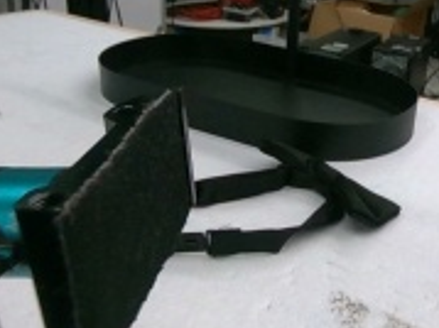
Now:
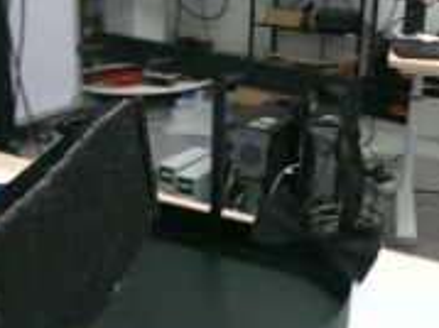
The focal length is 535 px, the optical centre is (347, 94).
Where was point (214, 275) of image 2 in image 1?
[290, 95]
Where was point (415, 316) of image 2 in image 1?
out of view
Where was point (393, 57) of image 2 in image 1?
out of view
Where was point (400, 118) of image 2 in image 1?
out of view
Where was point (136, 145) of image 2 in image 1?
on the gripper
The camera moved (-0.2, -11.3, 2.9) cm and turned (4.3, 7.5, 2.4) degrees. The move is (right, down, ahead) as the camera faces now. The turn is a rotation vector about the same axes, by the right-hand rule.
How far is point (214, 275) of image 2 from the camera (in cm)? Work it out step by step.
Same point in image 1: (290, 95)
Lens distortion: small
With the camera's turn undone = (290, 95) rotated by (-4.3, -7.5, -2.4) degrees = (218, 140)
Disparity in y = 140 − 275 = -135 px
Pixels from centre = 140 − 94 = 46 px
Depth = (focal length × move down − pixels from centre × move ahead) / disparity = (535 × (-11.3) − 46 × 2.9) / (-135) = (-6045.5 − 133.4) / (-135) = -6178.9 / (-135) = 45.8 cm
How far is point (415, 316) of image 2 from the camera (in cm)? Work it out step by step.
Same point in image 1: out of view, so can't triangulate
Estimated depth ≈ 42.8 cm
